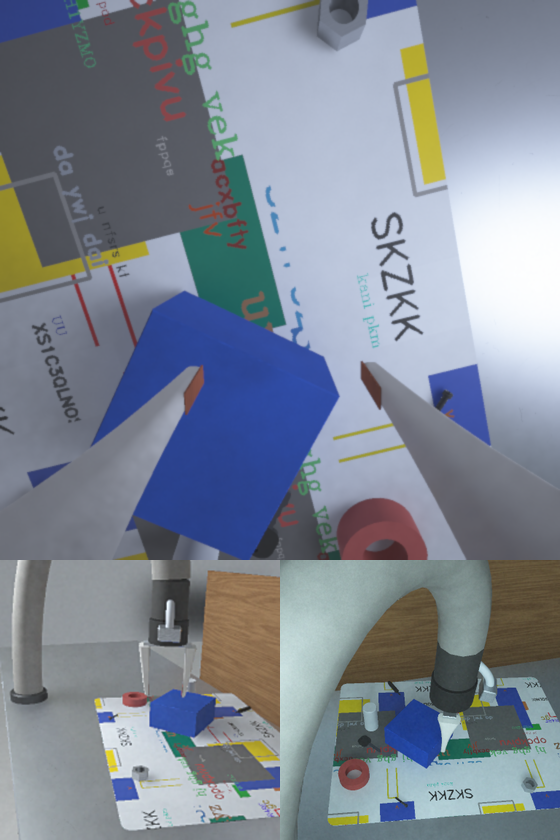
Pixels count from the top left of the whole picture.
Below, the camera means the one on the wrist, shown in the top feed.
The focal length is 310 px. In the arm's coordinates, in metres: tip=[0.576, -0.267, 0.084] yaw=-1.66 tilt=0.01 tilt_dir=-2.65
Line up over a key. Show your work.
Key: at (271, 533)
Going straight down, the gripper lands at: (279, 320)
Gap right in the image ≈ -0.010 m
Gap up in the image ≈ -0.161 m
Image right, in the arm's axes = (cos(yaw), sin(yaw)) = (cos(-1.66), sin(-1.66)) = (-0.089, -0.996)
Image up, in the arm's axes = (-sin(yaw), cos(yaw)) = (0.996, -0.089)
Move = gap right × image right + gap up × image up = -0.010 × (-0.089, -0.996) + (-0.161) × (0.996, -0.089) = (-0.159, 0.024) m
New position = tip + move = (0.576, -0.267) + (-0.159, 0.024) = (0.417, -0.243) m
Distance to move = √((-0.159)² + 0.024²) = 0.161 m
Lined up before moving (within 0.02 m)? 0.161 ≥ 0.02, so no
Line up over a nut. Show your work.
Nut: at (337, 31)
Going straight down, the gripper lands at: (279, 320)
Gap right in the image ≈ 0.036 m
Gap up in the image ≈ 0.168 m
Image right, in the arm's axes = (cos(yaw), sin(yaw)) = (cos(-1.66), sin(-1.66)) = (-0.089, -0.996)
Image up, in the arm's axes = (-sin(yaw), cos(yaw)) = (0.996, -0.089)
Move = gap right × image right + gap up × image up = 0.036 × (-0.089, -0.996) + 0.168 × (0.996, -0.089) = (0.164, -0.051) m
New position = tip + move = (0.576, -0.267) + (0.164, -0.051) = (0.740, -0.318) m
Distance to move = √(0.164² + (-0.051)²) = 0.172 m
Lined up before moving (within 0.02 m)? 0.172 ≥ 0.02, so no
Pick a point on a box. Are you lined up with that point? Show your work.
Box: at (227, 422)
Going straight down, the gripper lands at: (279, 320)
Gap right in the image ≈ -0.028 m
Gap up in the image ≈ -0.038 m
Image right, in the arm's axes = (cos(yaw), sin(yaw)) = (cos(-1.66), sin(-1.66)) = (-0.089, -0.996)
Image up, in the arm's axes = (-sin(yaw), cos(yaw)) = (0.996, -0.089)
Move = gap right × image right + gap up × image up = -0.028 × (-0.089, -0.996) + (-0.038) × (0.996, -0.089) = (-0.035, 0.031) m
New position = tip + move = (0.576, -0.267) + (-0.035, 0.031) = (0.541, -0.236) m
Distance to move = √((-0.035)² + 0.031²) = 0.047 m
Lined up (within 0.02 m)? 0.047 ≥ 0.02, so no
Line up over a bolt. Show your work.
Bolt: at (444, 399)
Going straight down, the gripper lands at: (279, 320)
Gap right in the image ≈ 0.113 m
Gap up in the image ≈ -0.057 m
Image right, in the arm's axes = (cos(yaw), sin(yaw)) = (cos(-1.66), sin(-1.66)) = (-0.089, -0.996)
Image up, in the arm's axes = (-sin(yaw), cos(yaw)) = (0.996, -0.089)
Move = gap right × image right + gap up × image up = 0.113 × (-0.089, -0.996) + (-0.057) × (0.996, -0.089) = (-0.067, -0.107) m
New position = tip + move = (0.576, -0.267) + (-0.067, -0.107) = (0.509, -0.374) m
Distance to move = √((-0.067)² + (-0.107)²) = 0.126 m
Lined up before moving (within 0.02 m)? 0.126 ≥ 0.02, so no
